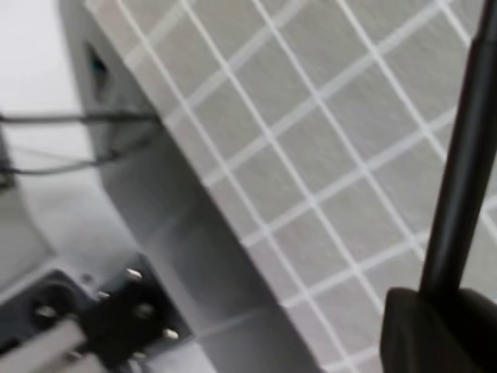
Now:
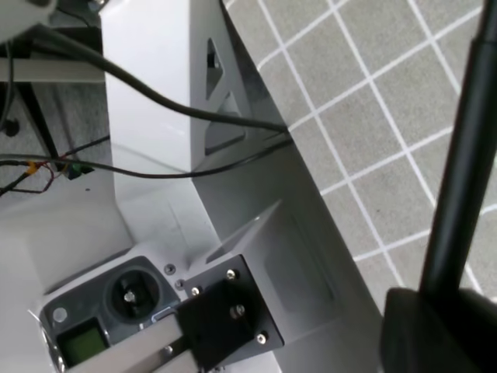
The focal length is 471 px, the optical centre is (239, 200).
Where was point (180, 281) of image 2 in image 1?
[97, 288]
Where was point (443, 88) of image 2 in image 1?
[291, 71]
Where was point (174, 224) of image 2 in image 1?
[88, 232]
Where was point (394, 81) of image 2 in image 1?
[249, 69]
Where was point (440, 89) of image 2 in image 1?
[288, 72]
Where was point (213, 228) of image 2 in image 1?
[127, 231]
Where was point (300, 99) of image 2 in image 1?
[170, 94]
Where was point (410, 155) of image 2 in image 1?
[273, 137]
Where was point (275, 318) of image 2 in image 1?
[184, 312]
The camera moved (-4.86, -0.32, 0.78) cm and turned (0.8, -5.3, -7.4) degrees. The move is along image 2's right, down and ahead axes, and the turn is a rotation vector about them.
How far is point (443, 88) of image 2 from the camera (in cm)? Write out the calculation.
Match in image 1: (291, 71)
Lens distortion: small
With the camera's turn undone = (291, 71) rotated by (-0.8, 5.3, 7.4) degrees = (351, 87)
Parallax in x = 351 - 443 = -92 px
Pixels from centre = 351 - 239 = 112 px
Depth = (focal length * move right - pixels from centre * move ahead) / parallax = (471 * (-4.86) - 112 * 0.78) / (-92) = (-2289.06 - 87.36) / (-92) = -2376.42 / (-92) = 25.8 cm
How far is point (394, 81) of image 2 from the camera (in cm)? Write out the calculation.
Match in image 1: (249, 69)
Lens distortion: small
With the camera's turn undone = (249, 69) rotated by (-0.8, 5.3, 7.4) degrees = (309, 80)
Parallax in x = 309 - 394 = -85 px
Pixels from centre = 309 - 239 = 70 px
Depth = (focal length * move right - pixels from centre * move ahead) / parallax = (471 * (-4.86) - 70 * 0.78) / (-85) = (-2289.06 - 54.6) / (-85) = -2343.66 / (-85) = 27.6 cm
